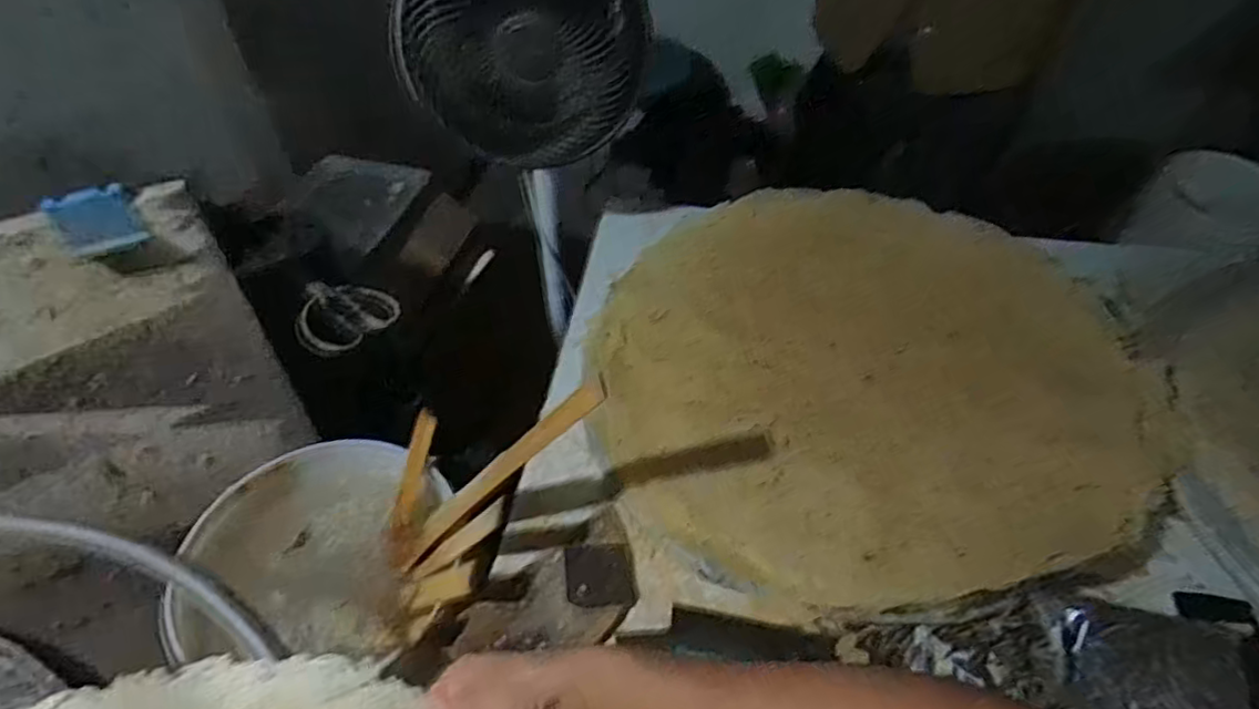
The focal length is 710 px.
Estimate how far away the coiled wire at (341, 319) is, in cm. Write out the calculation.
Edge pixels: (295, 319), (398, 319)
Physical size ≈ 11.9 cm
Apparent size = 398 - 295 = 103 px
Depth = focal length · physical size / apparent size = 710 · 11.9 / 103 = 82.0 cm
